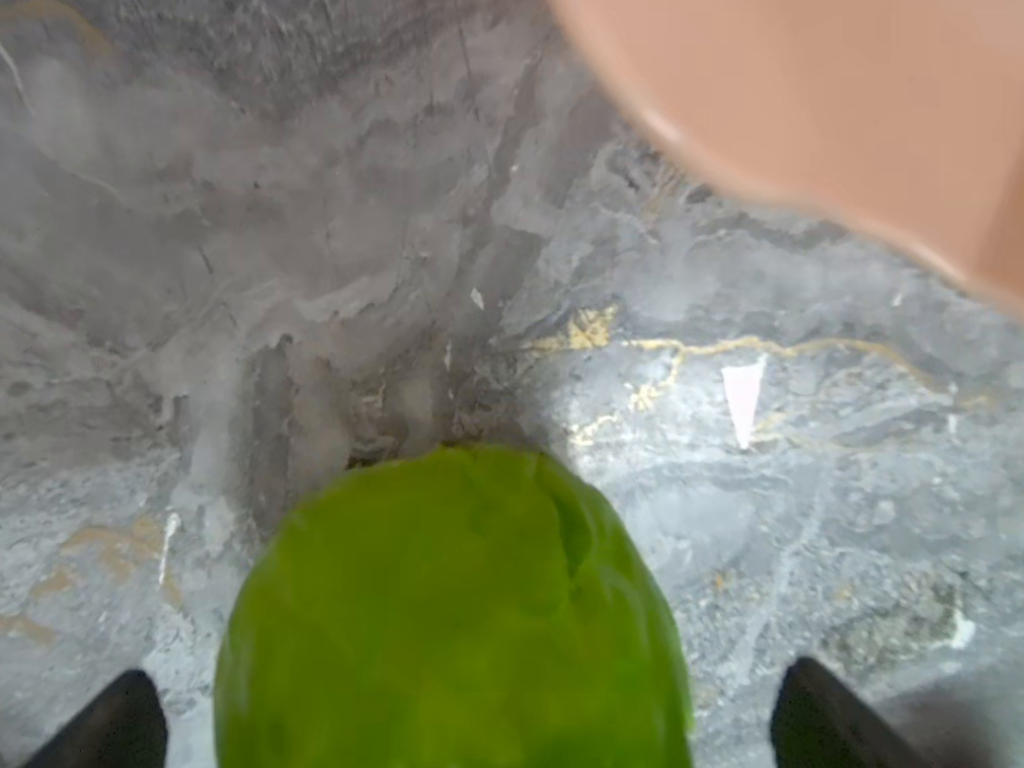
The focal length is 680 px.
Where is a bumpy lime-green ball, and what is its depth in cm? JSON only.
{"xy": [456, 677], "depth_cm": 8.2}
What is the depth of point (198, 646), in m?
0.141
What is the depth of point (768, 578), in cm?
15.9
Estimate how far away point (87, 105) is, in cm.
11.2
